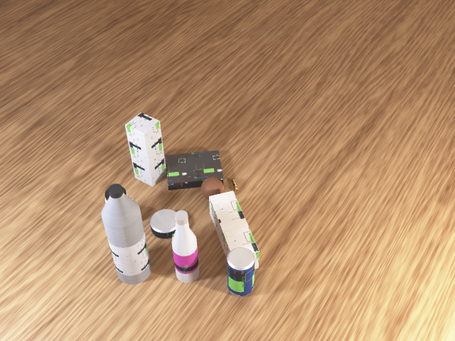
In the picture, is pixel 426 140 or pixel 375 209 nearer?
pixel 375 209

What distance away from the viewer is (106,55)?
2.099m

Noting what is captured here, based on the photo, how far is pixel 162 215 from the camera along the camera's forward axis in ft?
4.808

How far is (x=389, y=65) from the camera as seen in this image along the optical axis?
2.028m

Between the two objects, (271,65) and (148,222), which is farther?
(271,65)

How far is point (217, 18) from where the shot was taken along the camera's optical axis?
2293 millimetres

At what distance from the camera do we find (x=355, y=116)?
1.814 m

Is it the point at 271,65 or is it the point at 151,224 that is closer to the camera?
the point at 151,224

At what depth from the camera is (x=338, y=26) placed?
223.1 cm

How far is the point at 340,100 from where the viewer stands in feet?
6.156

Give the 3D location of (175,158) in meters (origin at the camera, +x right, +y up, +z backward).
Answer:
(-0.161, 0.038, -1.637)

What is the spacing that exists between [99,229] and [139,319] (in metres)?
0.311

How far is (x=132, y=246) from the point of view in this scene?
4.087ft

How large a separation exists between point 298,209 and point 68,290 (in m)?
0.661

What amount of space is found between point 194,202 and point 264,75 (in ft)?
2.203

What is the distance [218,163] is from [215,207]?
0.728 ft

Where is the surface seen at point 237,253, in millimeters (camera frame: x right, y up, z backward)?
(23, -199, -1265)
